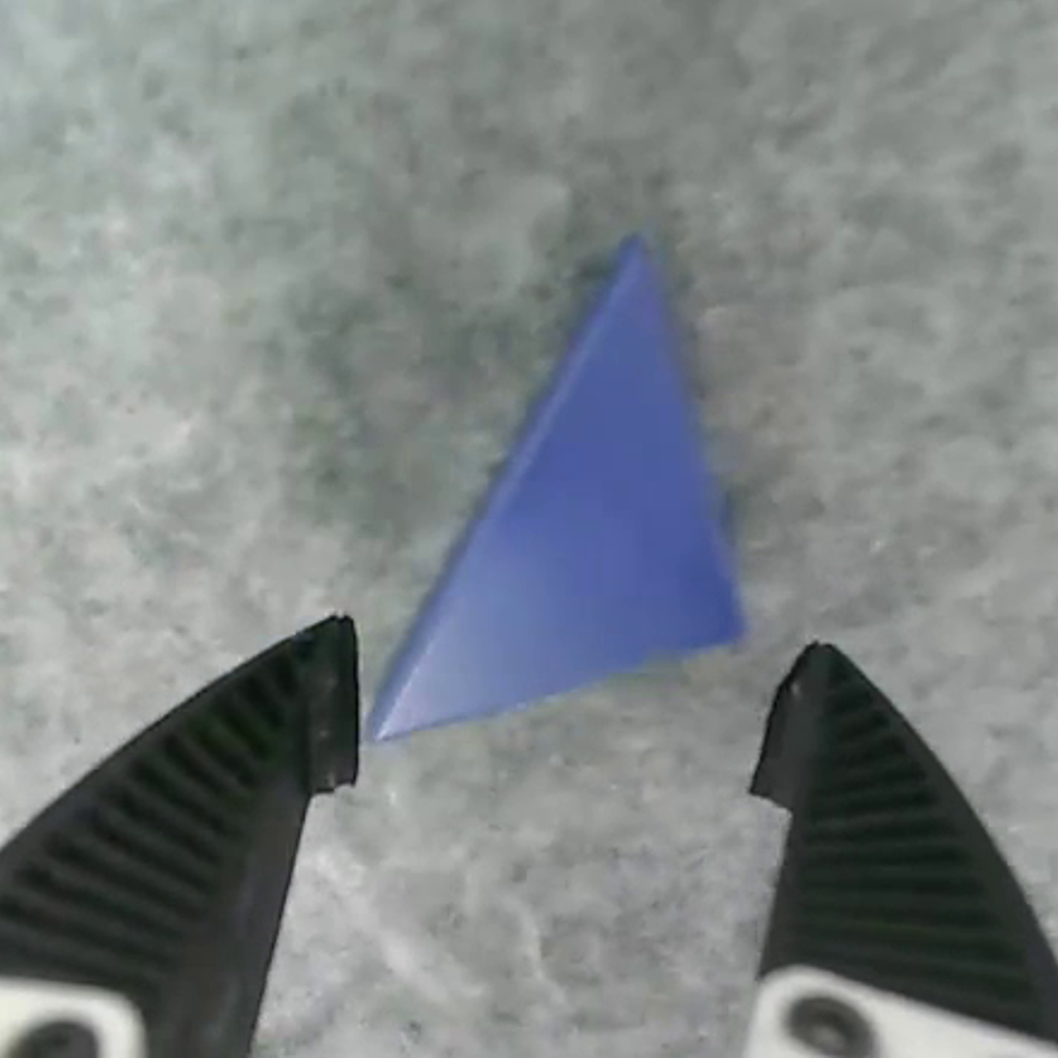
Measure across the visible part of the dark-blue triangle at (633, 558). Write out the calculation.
Physical size ≈ 3.3 cm
Endpoints: (493, 481), (741, 619)
Apparent size = √((741 - 493)² + (619 - 481)²) = 284 px
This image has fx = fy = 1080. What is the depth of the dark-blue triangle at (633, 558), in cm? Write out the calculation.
Distance = focal length × physical size / apparent size = 1080 × 3.3 / 284 = 12.5 cm
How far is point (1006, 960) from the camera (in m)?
0.080
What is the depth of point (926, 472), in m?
0.128
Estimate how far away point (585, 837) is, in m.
0.146
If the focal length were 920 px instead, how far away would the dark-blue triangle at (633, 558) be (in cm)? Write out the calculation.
Distance = focal length × physical size / apparent size = 920 × 3.3 / 284 = 10.7 cm
